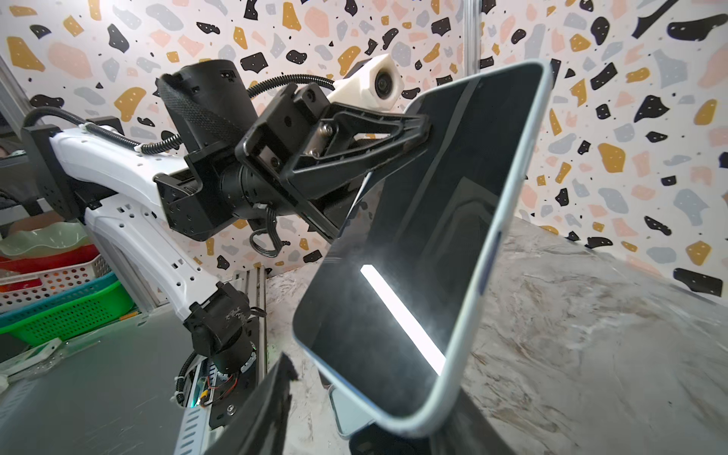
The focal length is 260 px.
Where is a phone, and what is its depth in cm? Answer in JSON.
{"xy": [388, 315], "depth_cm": 8.8}
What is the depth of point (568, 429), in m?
0.306
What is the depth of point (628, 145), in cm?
48.3
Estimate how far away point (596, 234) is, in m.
0.574
